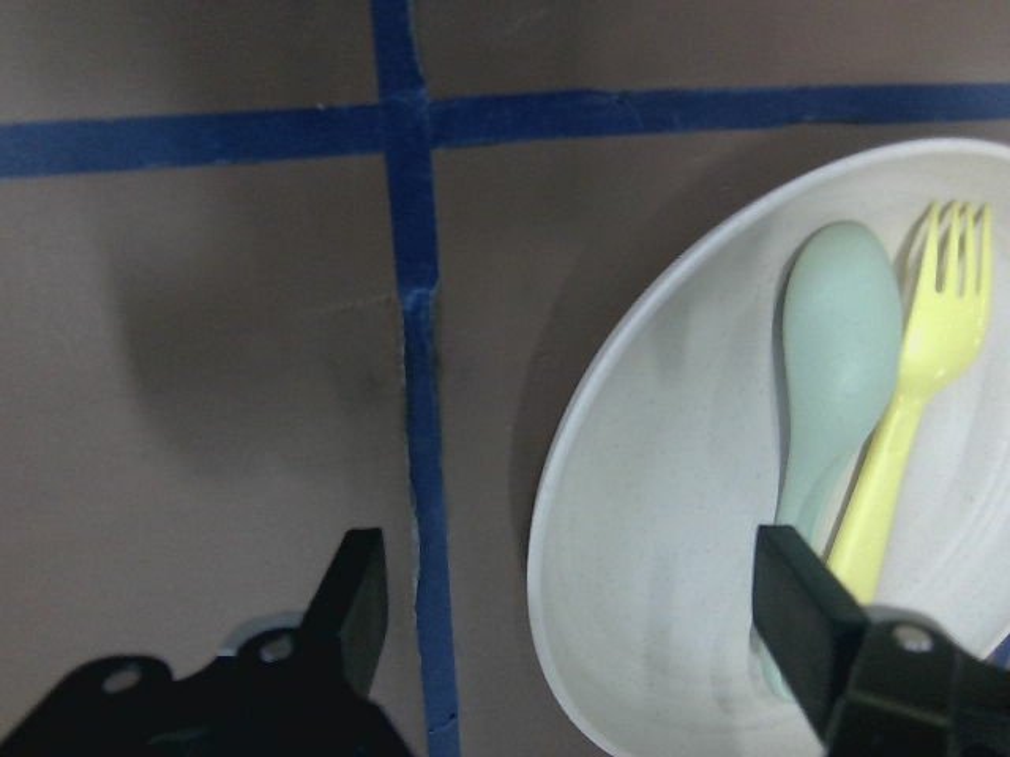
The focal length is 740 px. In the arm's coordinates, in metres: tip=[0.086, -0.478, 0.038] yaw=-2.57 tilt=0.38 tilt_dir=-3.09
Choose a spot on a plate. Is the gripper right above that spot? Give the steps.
Plate: pixel (657, 489)
Spot straight below the gripper: (548, 520)
Error right in the picture ≈ 0.044 m
Error up in the picture ≈ -0.017 m, after correcting for the viewing angle (in raw pixels, the point is above the landing spot)
Picture right, in the arm's axes = (cos(yaw), sin(yaw)) = (cos(-2.57), sin(-2.57)) = (-0.841, -0.541)
Picture up, in the arm's axes = (-sin(yaw), cos(yaw)) = (0.541, -0.841)
Move = error right × picture right + error up × picture up = 0.044 × (-0.841, -0.541) + (-0.017) × (0.541, -0.841) = (-0.046, -0.010) m
Goal = tip + move = (0.086, -0.478) + (-0.046, -0.010) = (0.040, -0.488) m
Distance to move = √((-0.046)² + (-0.010)²) = 0.047 m
Lined up (within 0.02 m)? 0.047 ≥ 0.02, so no
